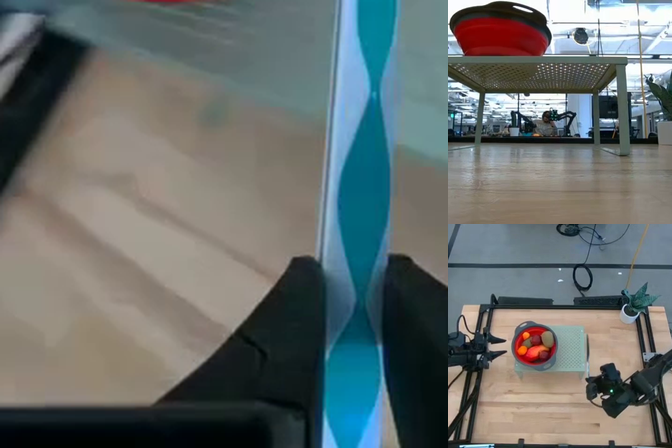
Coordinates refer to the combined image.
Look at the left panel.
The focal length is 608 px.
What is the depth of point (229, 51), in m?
0.274
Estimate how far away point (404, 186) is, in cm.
37.9
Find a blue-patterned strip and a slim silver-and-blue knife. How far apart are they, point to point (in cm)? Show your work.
Blue-patterned strip: pixel (346, 329), depth ≈ 9.7 cm
Slim silver-and-blue knife: pixel (361, 118), depth ≈ 10.5 cm
Gap in the image plane ≈ 3.4 cm
Depth gap = 10.5 - 9.7 = 0.8 cm
Distance = sqrt(gap in the image plane^2 + depth gap^2) = sqrt(3.4^2 + 0.8^2) = 3.5 cm
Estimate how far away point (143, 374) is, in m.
0.426
